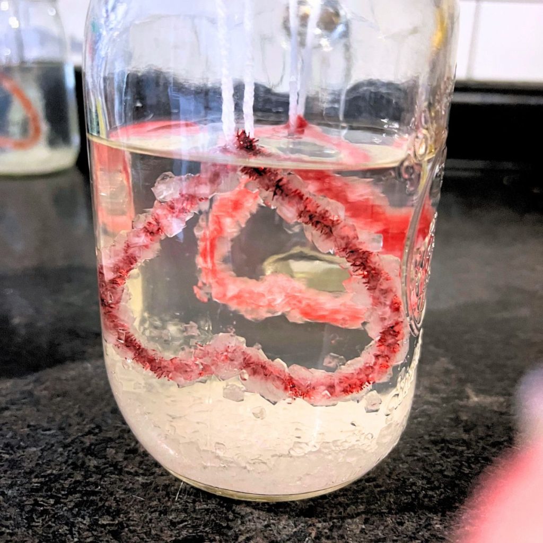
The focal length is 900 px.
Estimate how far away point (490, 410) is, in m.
0.291
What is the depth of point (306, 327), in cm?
24.6
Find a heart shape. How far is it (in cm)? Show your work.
Position in the image: (230, 345)
Edges: (113, 243), (406, 339)
Span in pixels = √((406 − 113)² + (339 − 243)²) = 308 px
Physical span ≈ 7.8 cm
Depth = focal length × physical span ÷ span in pixels = 900 × 7.8 ÷ 308 = 22.8 cm
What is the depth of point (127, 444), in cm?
26.5
